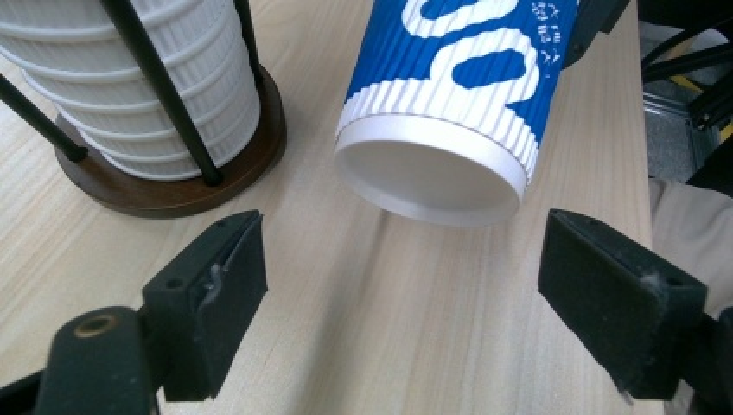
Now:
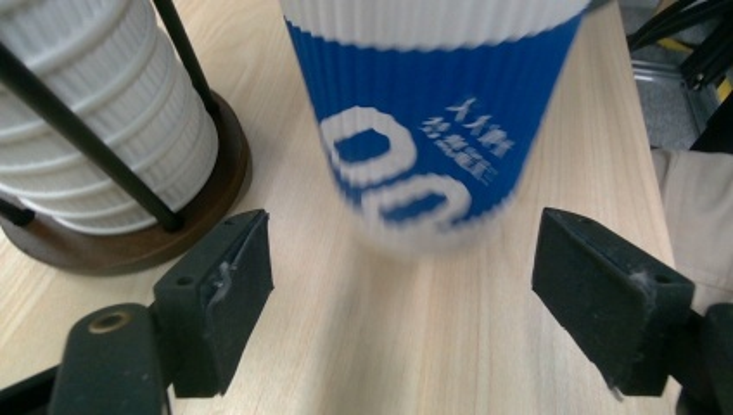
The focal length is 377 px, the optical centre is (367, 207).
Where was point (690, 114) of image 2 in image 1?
[691, 152]
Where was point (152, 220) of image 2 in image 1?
[197, 172]
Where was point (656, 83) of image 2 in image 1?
[662, 118]
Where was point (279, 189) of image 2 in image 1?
[309, 161]
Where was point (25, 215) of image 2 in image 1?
[80, 151]
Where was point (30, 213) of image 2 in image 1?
[85, 150]
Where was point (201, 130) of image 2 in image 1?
[249, 97]
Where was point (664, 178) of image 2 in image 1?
[657, 205]
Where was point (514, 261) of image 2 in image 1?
[513, 255]
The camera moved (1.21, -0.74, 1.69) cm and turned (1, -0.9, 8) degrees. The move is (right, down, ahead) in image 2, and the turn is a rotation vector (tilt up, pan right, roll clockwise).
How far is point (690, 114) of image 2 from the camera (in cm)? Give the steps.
Match in image 1: (691, 152)
Lens distortion: small
Without the rotation = (691, 152) rotated by (-1, 0.9, -8) degrees = (690, 113)
Parallax in y = 113 − 114 = -1 px, too small to triangulate
Depth ≈ 112.5 cm
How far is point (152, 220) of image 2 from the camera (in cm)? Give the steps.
Match in image 1: (197, 172)
Lens distortion: small
Without the rotation = (197, 172) rotated by (-1, 0.9, -8) degrees = (201, 202)
Parallax in x = 201 − 152 = 49 px
Pixels from centre = 201 − 367 = -166 px
Depth = (focal length × move right − pixels from centre × move ahead) ÷ parallax = (377 × 1.21 − (-166) × 1.69) ÷ 49 = (456.17 − (-280.54)) ÷ 49 = 736.71 ÷ 49 = 15.0 cm
